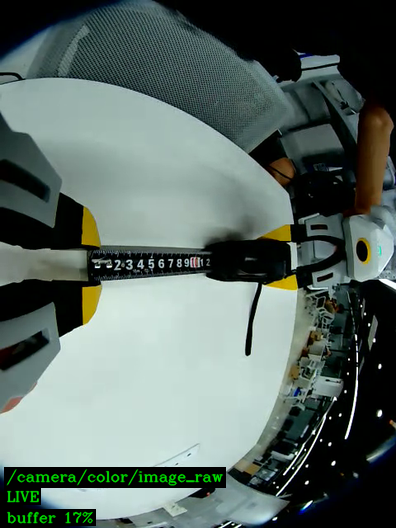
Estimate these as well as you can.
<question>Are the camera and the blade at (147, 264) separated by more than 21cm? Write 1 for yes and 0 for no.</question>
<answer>0</answer>
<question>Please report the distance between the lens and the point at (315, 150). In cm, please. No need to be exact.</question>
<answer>146</answer>
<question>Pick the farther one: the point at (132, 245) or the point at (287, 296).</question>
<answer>point at (287, 296)</answer>
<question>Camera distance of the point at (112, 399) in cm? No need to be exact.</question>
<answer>13</answer>
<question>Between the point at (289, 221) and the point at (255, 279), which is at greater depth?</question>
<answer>point at (289, 221)</answer>
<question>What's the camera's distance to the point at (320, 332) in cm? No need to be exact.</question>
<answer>363</answer>
